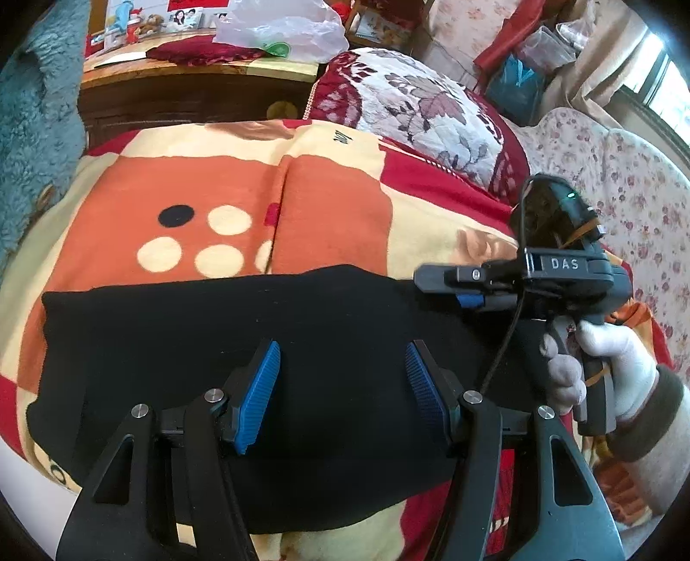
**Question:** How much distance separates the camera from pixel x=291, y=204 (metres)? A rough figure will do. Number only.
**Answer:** 0.21

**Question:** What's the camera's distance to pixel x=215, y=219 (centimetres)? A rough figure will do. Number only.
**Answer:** 20

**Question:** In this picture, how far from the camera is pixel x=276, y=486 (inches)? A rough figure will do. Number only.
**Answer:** 4

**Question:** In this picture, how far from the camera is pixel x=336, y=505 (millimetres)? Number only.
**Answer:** 103

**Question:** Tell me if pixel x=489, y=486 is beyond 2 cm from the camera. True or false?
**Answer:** True.

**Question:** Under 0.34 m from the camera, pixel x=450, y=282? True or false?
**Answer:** True.

